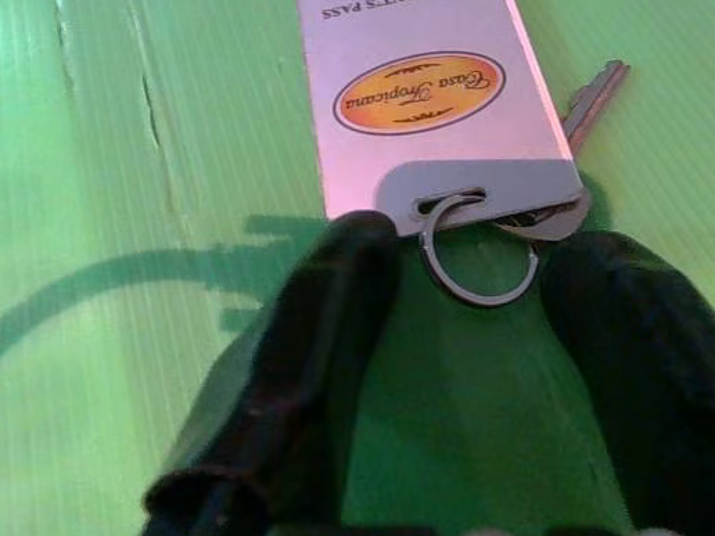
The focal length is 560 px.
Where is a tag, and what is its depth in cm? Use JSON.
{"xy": [431, 100], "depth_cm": 11.9}
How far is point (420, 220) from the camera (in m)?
0.107
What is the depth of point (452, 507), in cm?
9.1
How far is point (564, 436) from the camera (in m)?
0.095
